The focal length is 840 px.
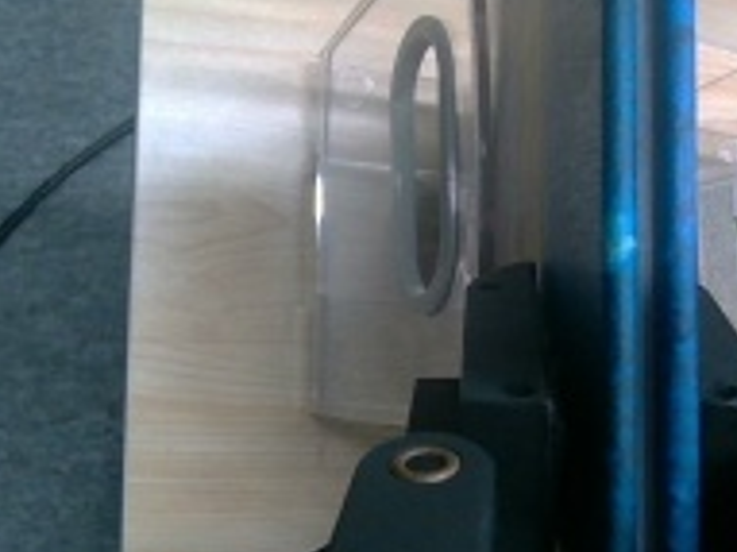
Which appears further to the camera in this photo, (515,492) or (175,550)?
(175,550)

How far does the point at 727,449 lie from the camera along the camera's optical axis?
76 mm

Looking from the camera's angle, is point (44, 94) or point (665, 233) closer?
point (665, 233)

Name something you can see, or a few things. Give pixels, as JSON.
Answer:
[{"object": "clear rack", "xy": [395, 191]}]

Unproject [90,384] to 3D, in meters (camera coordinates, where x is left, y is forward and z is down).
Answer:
(0.283, 0.919, 0.114)

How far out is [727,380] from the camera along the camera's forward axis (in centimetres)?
8.0

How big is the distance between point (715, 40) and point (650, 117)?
28.3 centimetres

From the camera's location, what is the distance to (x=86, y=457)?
2.986 feet

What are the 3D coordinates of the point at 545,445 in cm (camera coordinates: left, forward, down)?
(-1.8, 8.1, 1.7)

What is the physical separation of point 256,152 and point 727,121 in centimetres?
21.6

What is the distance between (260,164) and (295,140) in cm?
1.7

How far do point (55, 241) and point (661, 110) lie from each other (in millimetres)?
919

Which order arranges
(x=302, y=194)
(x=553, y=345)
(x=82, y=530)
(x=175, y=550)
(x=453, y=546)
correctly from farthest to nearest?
(x=82, y=530), (x=302, y=194), (x=175, y=550), (x=553, y=345), (x=453, y=546)

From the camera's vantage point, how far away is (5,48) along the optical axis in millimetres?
935

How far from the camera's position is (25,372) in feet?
2.961

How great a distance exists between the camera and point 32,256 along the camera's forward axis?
0.917 metres

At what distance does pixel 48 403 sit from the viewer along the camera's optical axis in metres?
0.906

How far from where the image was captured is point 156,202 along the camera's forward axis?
324 millimetres
